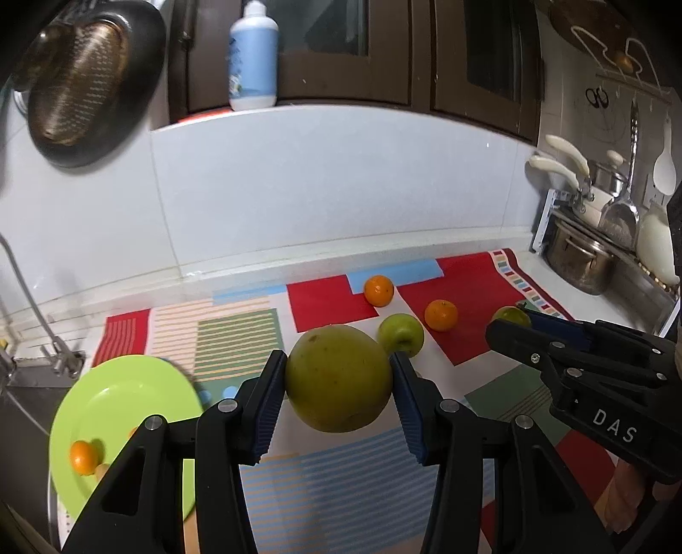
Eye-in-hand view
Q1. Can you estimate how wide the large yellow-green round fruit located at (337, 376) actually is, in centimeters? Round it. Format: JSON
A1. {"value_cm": 4}

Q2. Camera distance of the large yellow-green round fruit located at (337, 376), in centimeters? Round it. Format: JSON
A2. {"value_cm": 9}

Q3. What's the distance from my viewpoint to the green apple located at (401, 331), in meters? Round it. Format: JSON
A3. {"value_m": 0.25}

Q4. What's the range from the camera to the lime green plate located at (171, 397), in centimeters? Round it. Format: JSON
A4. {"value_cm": 20}

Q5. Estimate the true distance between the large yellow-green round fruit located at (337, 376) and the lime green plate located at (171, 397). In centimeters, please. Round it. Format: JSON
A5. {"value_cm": 21}

